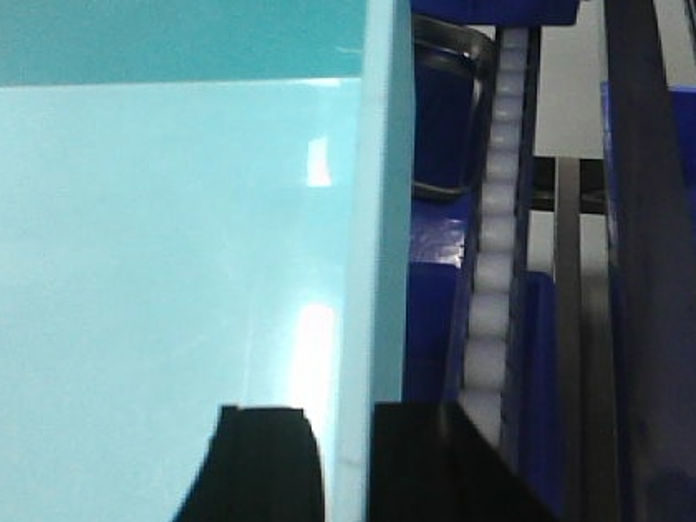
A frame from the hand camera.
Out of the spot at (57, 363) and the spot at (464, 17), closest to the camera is the spot at (57, 363).
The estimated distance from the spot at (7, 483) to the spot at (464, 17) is 54.4 cm.
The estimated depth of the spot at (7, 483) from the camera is 21.2 cm.
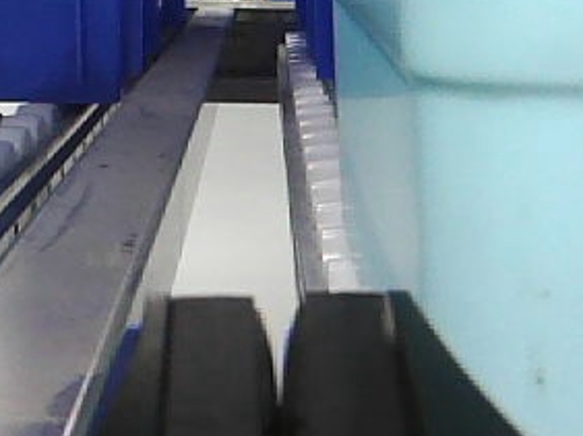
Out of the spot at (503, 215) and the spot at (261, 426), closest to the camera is the spot at (261, 426).
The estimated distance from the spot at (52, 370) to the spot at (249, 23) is 75.7 cm.
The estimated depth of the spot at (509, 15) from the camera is 15.6 cm.
